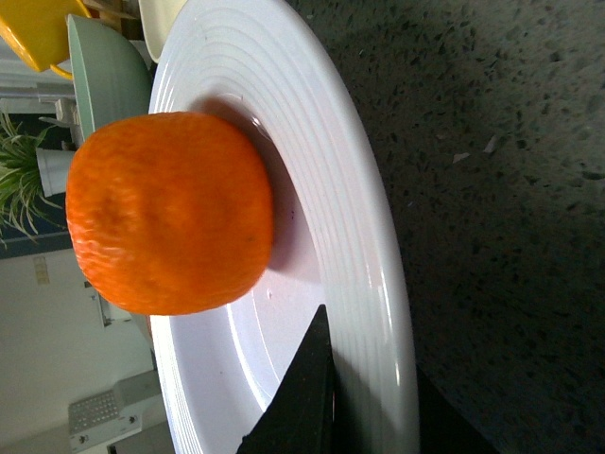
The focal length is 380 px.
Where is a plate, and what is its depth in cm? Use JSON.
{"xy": [244, 61], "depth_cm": 10.1}
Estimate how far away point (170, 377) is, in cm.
21.6
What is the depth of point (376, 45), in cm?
11.6
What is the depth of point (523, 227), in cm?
8.6
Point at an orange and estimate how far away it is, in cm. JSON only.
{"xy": [168, 207], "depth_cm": 11.3}
